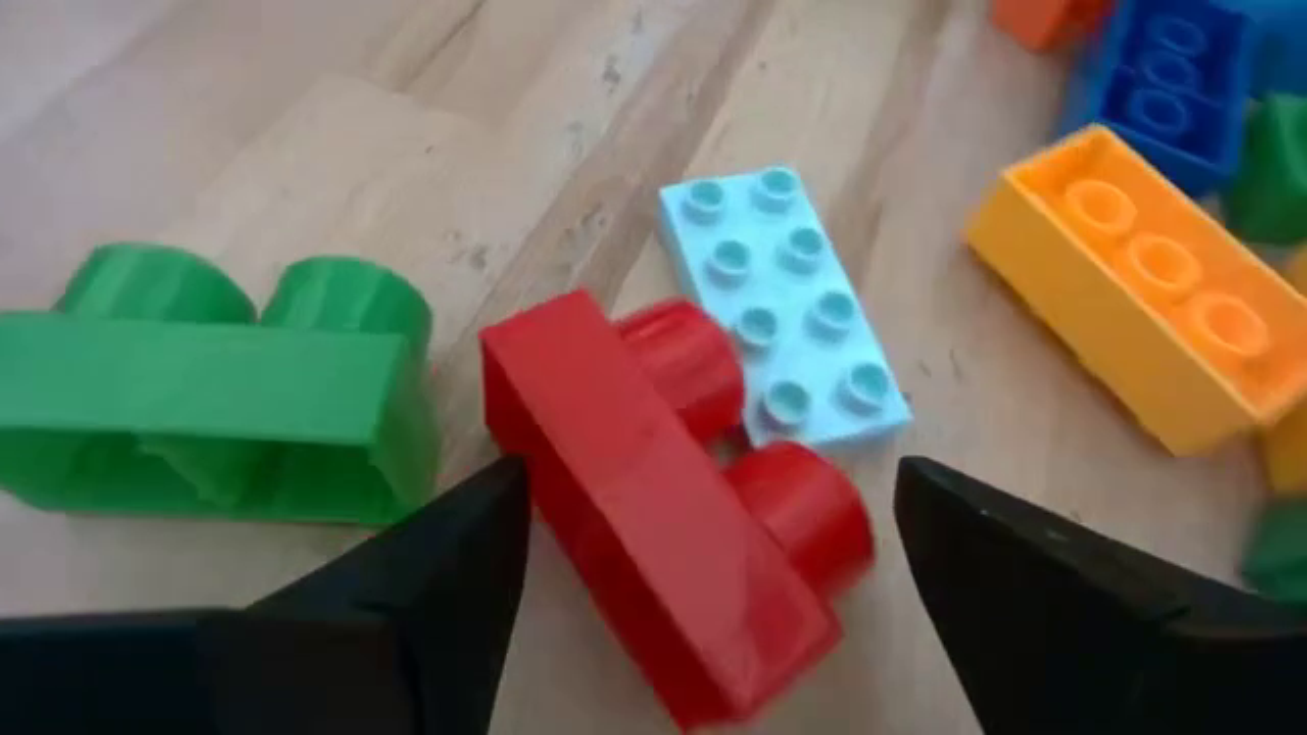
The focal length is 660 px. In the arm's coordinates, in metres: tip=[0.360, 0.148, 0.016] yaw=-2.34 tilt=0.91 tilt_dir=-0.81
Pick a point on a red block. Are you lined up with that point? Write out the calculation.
Red block: at (664, 513)
Spot straight below the gripper: (724, 483)
Error right in the picture ≈ -0.011 m
Error up in the picture ≈ -0.010 m
Picture right, in the arm's axes = (cos(yaw), sin(yaw)) = (cos(-2.34), sin(-2.34)) = (-0.696, -0.718)
Picture up, in the arm's axes = (-sin(yaw), cos(yaw)) = (0.718, -0.696)
Move = error right × picture right + error up × picture up = -0.011 × (-0.696, -0.718) + (-0.010) × (0.718, -0.696) = (0.000, 0.015) m
Goal = tip + move = (0.360, 0.148) + (0.000, 0.015) = (0.360, 0.163) m
Length of the move = √(0.000² + 0.015²) = 0.015 m
Lined up (within 0.02 m)? 0.015 < 0.02, so yes
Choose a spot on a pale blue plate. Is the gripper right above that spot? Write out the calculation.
Pale blue plate: at (787, 307)
Spot straight below the gripper: (724, 483)
Error right in the picture ≈ 0.015 m
Error up in the picture ≈ 0.039 m
Picture right, in the arm's axes = (cos(yaw), sin(yaw)) = (cos(-2.34), sin(-2.34)) = (-0.696, -0.718)
Picture up, in the arm's axes = (-sin(yaw), cos(yaw)) = (0.718, -0.696)
Move = error right × picture right + error up × picture up = 0.015 × (-0.696, -0.718) + 0.039 × (0.718, -0.696) = (0.018, -0.038) m
Goal = tip + move = (0.360, 0.148) + (0.018, -0.038) = (0.378, 0.110) m
Length of the move = √(0.018² + (-0.038)²) = 0.042 m
Lined up (within 0.02 m)? 0.042 ≥ 0.02, so no
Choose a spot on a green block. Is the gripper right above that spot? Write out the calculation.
Green block: at (215, 399)
Spot straight below the gripper: (724, 483)
Error right in the picture ≈ -0.074 m
Error up in the picture ≈ 0.002 m
Picture right, in the arm's axes = (cos(yaw), sin(yaw)) = (cos(-2.34), sin(-2.34)) = (-0.696, -0.718)
Picture up, in the arm's axes = (-sin(yaw), cos(yaw)) = (0.718, -0.696)
Move = error right × picture right + error up × picture up = -0.074 × (-0.696, -0.718) + 0.002 × (0.718, -0.696) = (0.053, 0.052) m
Goal = tip + move = (0.360, 0.148) + (0.053, 0.052) = (0.413, 0.200) m
Length of the move = √(0.053² + 0.052²) = 0.074 m
Lined up (within 0.02 m)? 0.074 ≥ 0.02, so no
